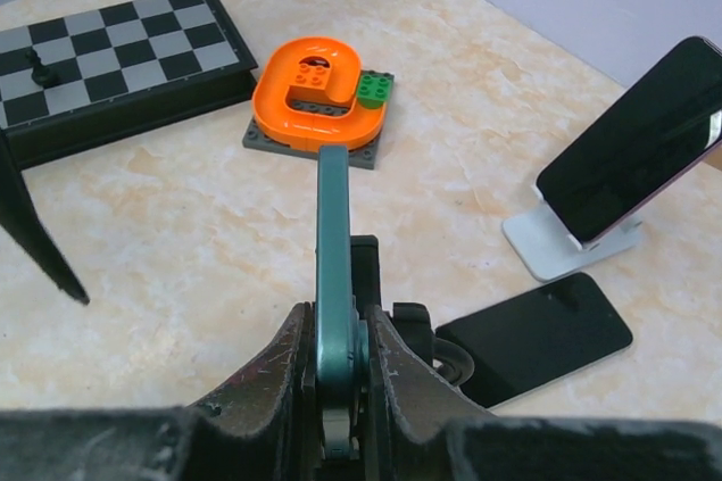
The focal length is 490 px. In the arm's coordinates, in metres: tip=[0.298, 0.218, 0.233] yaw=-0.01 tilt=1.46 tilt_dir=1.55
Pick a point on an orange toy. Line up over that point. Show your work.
Orange toy: pixel (314, 69)
Where the gripper would land: (343, 316)
Gap right in the picture ≈ -0.026 m
Gap up in the picture ≈ 0.355 m
Picture right, in the arm's axes = (cos(yaw), sin(yaw)) = (cos(-0.01), sin(-0.01)) = (1.000, -0.010)
Picture up, in the arm's axes = (-sin(yaw), cos(yaw)) = (0.010, 1.000)
Move = gap right × picture right + gap up × picture up = -0.026 × (1.000, -0.010) + 0.355 × (0.010, 1.000) = (-0.022, 0.355) m
Goal = tip + move = (0.298, 0.218) + (-0.022, 0.355) = (0.276, 0.573) m
Distance to move = √((-0.022)² + 0.355²) = 0.356 m
Lined up to begin with (within 0.02 m)? 0.356 ≥ 0.02, so no
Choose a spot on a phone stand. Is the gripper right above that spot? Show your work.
Phone stand: pixel (552, 251)
Where the gripper would land: (343, 316)
Gap right in the picture ≈ 0.184 m
Gap up in the picture ≈ 0.165 m
Picture right, in the arm's axes = (cos(yaw), sin(yaw)) = (cos(-0.01), sin(-0.01)) = (1.000, -0.010)
Picture up, in the arm's axes = (-sin(yaw), cos(yaw)) = (0.010, 1.000)
Move = gap right × picture right + gap up × picture up = 0.184 × (1.000, -0.010) + 0.165 × (0.010, 1.000) = (0.186, 0.163) m
Goal = tip + move = (0.298, 0.218) + (0.186, 0.163) = (0.484, 0.381) m
Distance to move = √(0.186² + 0.163²) = 0.247 m
Lined up (within 0.02 m)? 0.247 ≥ 0.02, so no
